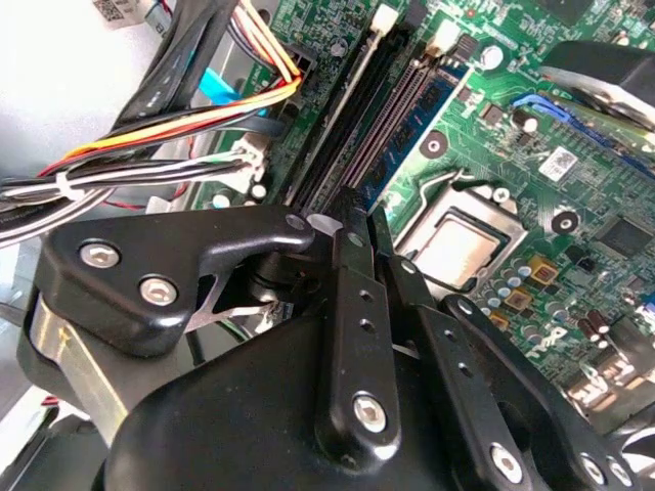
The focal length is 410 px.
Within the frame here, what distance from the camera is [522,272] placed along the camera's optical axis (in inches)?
7.65

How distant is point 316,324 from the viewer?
0.09 meters

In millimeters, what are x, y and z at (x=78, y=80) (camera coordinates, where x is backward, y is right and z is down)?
(-180, -112, -73)

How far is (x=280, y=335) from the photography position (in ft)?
0.27

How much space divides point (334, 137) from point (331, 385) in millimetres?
112

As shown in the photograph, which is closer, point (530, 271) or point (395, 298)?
point (395, 298)

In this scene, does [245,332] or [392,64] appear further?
[245,332]

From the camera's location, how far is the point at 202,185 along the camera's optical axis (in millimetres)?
189

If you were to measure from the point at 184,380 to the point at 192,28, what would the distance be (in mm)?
82

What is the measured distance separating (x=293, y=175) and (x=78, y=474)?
0.20 meters

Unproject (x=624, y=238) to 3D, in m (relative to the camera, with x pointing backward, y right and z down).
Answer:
(-0.188, 0.140, -0.002)

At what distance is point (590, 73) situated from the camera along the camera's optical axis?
10.4cm

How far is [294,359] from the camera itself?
7.8 cm

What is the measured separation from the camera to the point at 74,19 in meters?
0.17

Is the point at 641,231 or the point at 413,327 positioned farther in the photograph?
the point at 641,231

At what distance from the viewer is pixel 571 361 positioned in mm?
232

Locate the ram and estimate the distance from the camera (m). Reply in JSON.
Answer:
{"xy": [418, 121], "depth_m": 0.154}

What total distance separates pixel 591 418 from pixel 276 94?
0.25m
